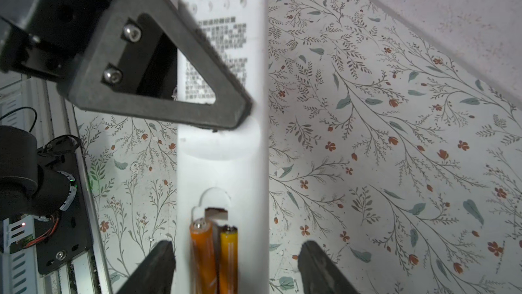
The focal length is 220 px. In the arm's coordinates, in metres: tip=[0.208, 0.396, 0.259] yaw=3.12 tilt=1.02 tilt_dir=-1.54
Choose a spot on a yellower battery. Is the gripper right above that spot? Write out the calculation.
Yellower battery: at (229, 270)
Going straight down, the gripper lands at: (236, 254)
Offset right in the picture ≈ -0.004 m
Offset up in the picture ≈ -0.006 m
Picture right, in the arm's axes = (cos(yaw), sin(yaw)) = (cos(3.12), sin(3.12)) = (-1.000, 0.022)
Picture up, in the arm's axes = (-sin(yaw), cos(yaw)) = (-0.022, -1.000)
Move = offset right × picture right + offset up × picture up = -0.004 × (-1.000, 0.022) + (-0.006) × (-0.022, -1.000) = (0.004, 0.006) m
Goal = tip + move = (0.208, 0.396) + (0.004, 0.006) = (0.212, 0.402) m
Length of the move = √(0.004² + 0.006²) = 0.007 m
Lined up (within 0.02 m)? 0.007 < 0.02, so yes
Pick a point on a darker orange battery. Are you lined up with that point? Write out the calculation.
Darker orange battery: at (203, 263)
Going straight down, the gripper lands at: (236, 254)
Offset right in the picture ≈ -0.016 m
Offset up in the picture ≈ -0.003 m
Picture right, in the arm's axes = (cos(yaw), sin(yaw)) = (cos(3.12), sin(3.12)) = (-1.000, 0.022)
Picture up, in the arm's axes = (-sin(yaw), cos(yaw)) = (-0.022, -1.000)
Move = offset right × picture right + offset up × picture up = -0.016 × (-1.000, 0.022) + (-0.003) × (-0.022, -1.000) = (0.016, 0.003) m
Goal = tip + move = (0.208, 0.396) + (0.016, 0.003) = (0.224, 0.399) m
Length of the move = √(0.016² + 0.003²) = 0.016 m
Lined up (within 0.02 m)? 0.016 < 0.02, so yes
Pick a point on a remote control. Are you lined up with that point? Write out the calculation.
Remote control: at (221, 159)
Going straight down, the gripper lands at: (236, 254)
Offset right in the picture ≈ -0.007 m
Offset up in the picture ≈ 0.038 m
Picture right, in the arm's axes = (cos(yaw), sin(yaw)) = (cos(3.12), sin(3.12)) = (-1.000, 0.022)
Picture up, in the arm's axes = (-sin(yaw), cos(yaw)) = (-0.022, -1.000)
Move = offset right × picture right + offset up × picture up = -0.007 × (-1.000, 0.022) + 0.038 × (-0.022, -1.000) = (0.006, -0.038) m
Goal = tip + move = (0.208, 0.396) + (0.006, -0.038) = (0.214, 0.358) m
Length of the move = √(0.006² + (-0.038)²) = 0.038 m
Lined up (within 0.02 m)? 0.038 ≥ 0.02, so no
